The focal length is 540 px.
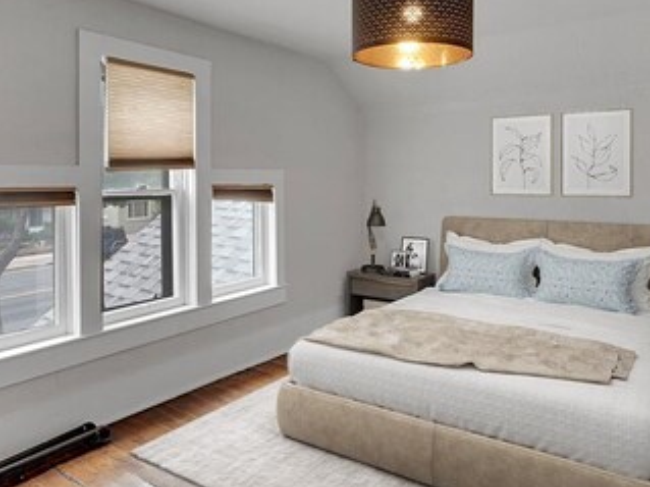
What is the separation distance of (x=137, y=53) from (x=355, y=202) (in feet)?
8.52

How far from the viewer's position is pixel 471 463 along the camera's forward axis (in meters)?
2.46

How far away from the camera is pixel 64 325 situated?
10.1ft

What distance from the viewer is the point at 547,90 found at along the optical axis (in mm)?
4108

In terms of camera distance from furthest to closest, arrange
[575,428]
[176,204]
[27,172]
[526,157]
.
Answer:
[526,157], [176,204], [27,172], [575,428]

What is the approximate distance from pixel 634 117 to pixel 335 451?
10.2 ft

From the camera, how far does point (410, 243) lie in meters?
5.02

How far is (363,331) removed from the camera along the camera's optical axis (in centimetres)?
316

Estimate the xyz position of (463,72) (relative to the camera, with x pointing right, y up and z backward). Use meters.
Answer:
(1.12, 1.39, -4.19)

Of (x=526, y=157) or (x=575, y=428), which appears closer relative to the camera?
(x=575, y=428)

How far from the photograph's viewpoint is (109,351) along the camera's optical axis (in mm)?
3214

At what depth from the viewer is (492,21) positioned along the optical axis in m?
3.34

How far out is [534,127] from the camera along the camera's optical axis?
13.9 feet

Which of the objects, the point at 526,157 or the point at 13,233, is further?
the point at 526,157

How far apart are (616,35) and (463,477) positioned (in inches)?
113

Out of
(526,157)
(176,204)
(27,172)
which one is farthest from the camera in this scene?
(526,157)

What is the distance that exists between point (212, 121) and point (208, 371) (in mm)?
1711

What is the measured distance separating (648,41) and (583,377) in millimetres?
2365

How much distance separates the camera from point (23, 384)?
2.87m

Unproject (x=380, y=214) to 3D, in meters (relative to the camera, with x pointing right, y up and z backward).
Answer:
(0.52, 0.29, -5.08)

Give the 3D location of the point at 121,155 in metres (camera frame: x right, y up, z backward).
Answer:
(-1.18, 0.52, -3.16)

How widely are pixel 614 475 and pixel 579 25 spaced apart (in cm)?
268

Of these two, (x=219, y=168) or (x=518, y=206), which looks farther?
(x=518, y=206)
